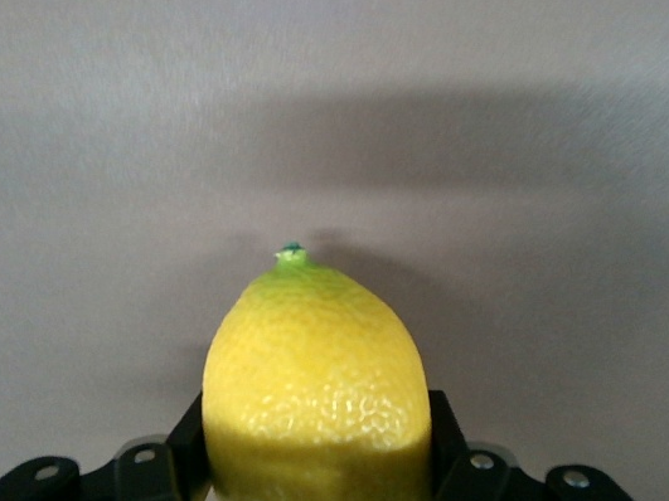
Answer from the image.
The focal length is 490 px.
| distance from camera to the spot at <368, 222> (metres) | 0.161 |
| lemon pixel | <316, 404> |
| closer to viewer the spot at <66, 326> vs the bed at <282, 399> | no bed in this image |
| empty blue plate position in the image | empty blue plate not visible |
